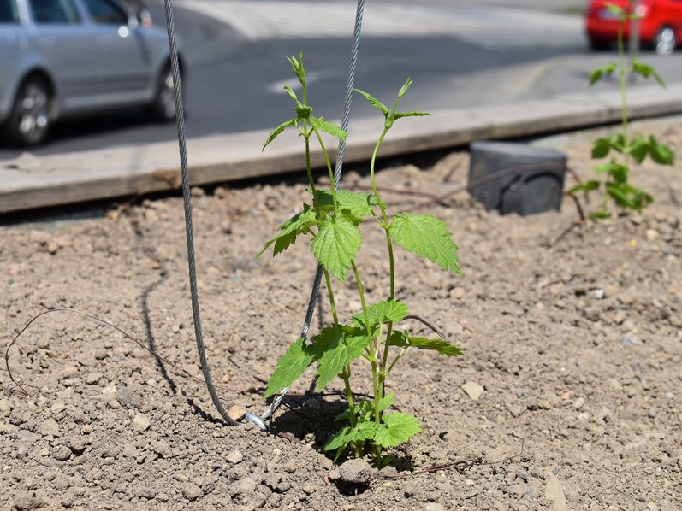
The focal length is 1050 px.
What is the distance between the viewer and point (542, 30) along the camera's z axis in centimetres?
2734

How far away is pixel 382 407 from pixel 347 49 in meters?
17.3

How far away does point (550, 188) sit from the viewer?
622 centimetres

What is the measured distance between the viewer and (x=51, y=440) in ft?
11.1

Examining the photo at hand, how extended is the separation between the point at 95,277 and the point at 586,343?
2.12m

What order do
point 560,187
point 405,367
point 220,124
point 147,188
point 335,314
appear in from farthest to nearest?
1. point 220,124
2. point 560,187
3. point 147,188
4. point 405,367
5. point 335,314

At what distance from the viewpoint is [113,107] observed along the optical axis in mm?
10620

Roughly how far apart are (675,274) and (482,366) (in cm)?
166

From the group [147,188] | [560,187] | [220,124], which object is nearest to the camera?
[147,188]

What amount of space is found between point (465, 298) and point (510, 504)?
5.34 ft

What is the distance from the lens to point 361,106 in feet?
40.2

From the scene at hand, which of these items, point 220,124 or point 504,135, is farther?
point 220,124

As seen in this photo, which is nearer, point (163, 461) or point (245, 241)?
point (163, 461)

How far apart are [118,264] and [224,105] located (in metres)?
7.94

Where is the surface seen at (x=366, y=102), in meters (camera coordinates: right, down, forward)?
(0.30, -1.81, 12.41)

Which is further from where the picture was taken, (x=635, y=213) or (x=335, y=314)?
(x=635, y=213)

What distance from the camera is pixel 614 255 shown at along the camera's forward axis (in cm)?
554

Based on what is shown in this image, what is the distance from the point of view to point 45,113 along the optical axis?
9.67m

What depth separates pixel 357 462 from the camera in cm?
335

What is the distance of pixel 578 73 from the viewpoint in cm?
1609

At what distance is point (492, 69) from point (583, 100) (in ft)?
31.4

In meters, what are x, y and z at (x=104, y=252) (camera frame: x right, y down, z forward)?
(-1.09, -0.01, 4.82)

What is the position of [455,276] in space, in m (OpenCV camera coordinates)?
(0.56, 0.10, 5.15)
